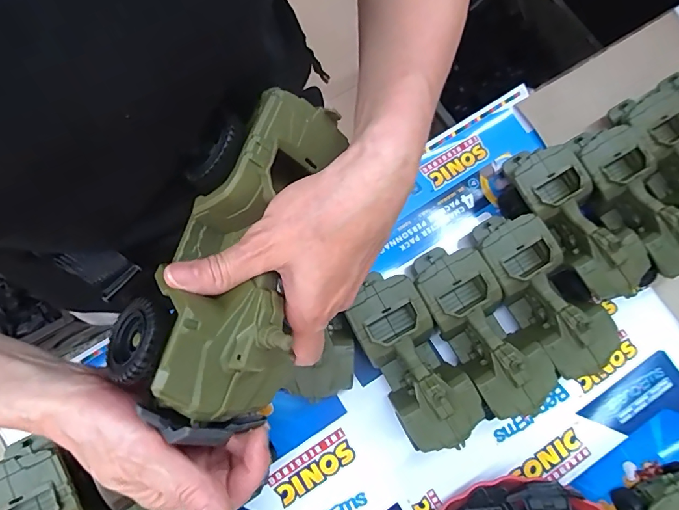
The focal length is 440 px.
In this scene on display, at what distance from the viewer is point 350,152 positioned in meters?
0.21

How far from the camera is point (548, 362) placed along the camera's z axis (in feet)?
1.46

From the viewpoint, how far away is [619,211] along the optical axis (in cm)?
52.3

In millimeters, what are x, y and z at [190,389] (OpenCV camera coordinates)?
(-72, 65, 211)

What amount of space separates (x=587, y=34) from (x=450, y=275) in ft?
2.98

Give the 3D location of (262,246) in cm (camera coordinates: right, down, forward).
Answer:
(-3.8, -0.4, 21.4)

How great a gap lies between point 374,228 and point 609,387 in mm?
447

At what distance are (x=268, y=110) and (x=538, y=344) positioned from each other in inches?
14.57

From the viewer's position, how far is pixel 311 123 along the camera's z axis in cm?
24.4

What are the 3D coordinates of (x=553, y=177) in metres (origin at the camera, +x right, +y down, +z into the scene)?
(0.239, -0.086, 0.491)

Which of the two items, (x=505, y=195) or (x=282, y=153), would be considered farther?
(x=505, y=195)

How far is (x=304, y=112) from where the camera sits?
0.788 feet

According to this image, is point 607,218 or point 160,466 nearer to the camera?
point 160,466

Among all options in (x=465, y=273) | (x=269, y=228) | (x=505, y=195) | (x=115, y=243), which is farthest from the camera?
(x=505, y=195)

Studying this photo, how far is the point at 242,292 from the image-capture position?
0.23 metres

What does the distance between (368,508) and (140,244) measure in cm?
37.3

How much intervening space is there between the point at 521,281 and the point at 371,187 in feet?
1.05

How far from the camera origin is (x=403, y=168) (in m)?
0.21

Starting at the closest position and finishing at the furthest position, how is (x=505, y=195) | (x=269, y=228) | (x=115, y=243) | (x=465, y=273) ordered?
(x=269, y=228), (x=115, y=243), (x=465, y=273), (x=505, y=195)

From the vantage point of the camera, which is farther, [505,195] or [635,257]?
[505,195]

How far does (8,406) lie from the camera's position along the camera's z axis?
22.8 centimetres

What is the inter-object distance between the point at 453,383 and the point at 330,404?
0.466 ft

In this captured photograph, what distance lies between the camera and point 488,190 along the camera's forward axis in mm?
552
